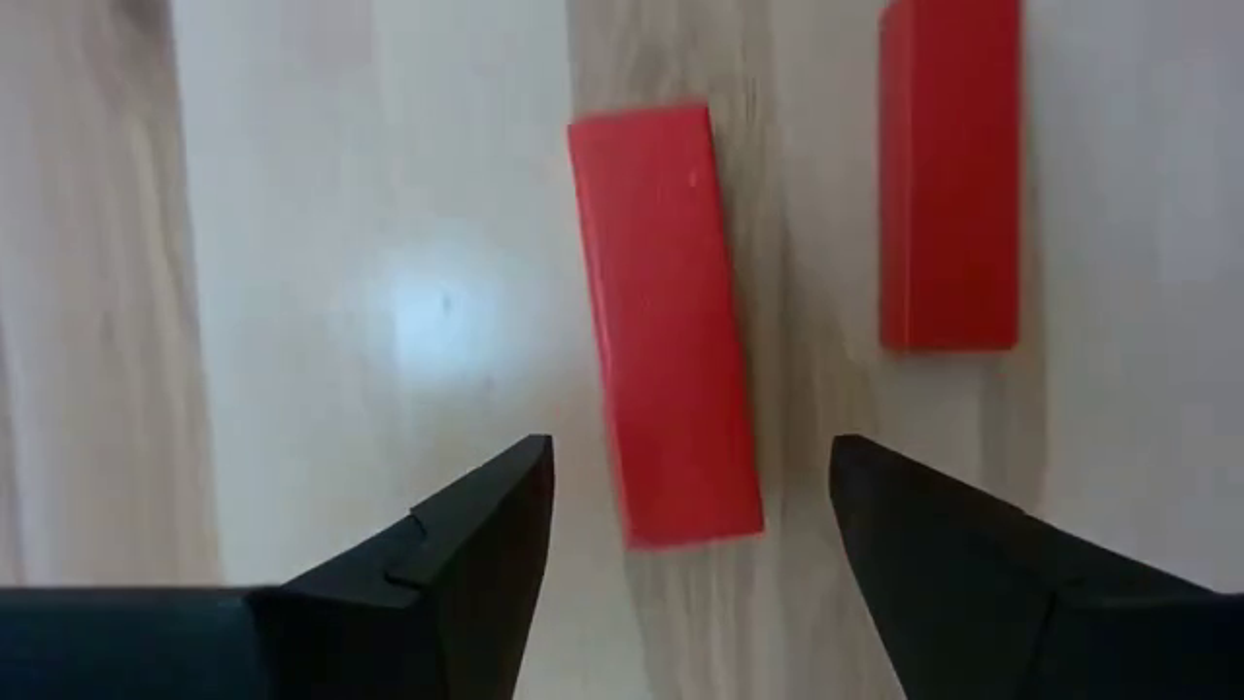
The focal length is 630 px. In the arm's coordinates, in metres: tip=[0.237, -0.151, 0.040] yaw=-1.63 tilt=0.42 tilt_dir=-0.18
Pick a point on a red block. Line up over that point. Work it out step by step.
Red block: pixel (661, 321)
Going straight down, the gripper lands at: (675, 457)
Offset right in the picture ≈ -0.003 m
Offset up in the picture ≈ 0.027 m
Picture right, in the arm's axes = (cos(yaw), sin(yaw)) = (cos(-1.63), sin(-1.63)) = (-0.059, -0.998)
Picture up, in the arm's axes = (-sin(yaw), cos(yaw)) = (0.998, -0.059)
Move = offset right × picture right + offset up × picture up = -0.003 × (-0.059, -0.998) + 0.027 × (0.998, -0.059) = (0.027, 0.001) m
Target = tip + move = (0.237, -0.151) + (0.027, 0.001) = (0.264, -0.150) m
Length of the move = √(0.027² + 0.001²) = 0.027 m
Lined up to begin with (within 0.02 m)? 0.027 ≥ 0.02, so no
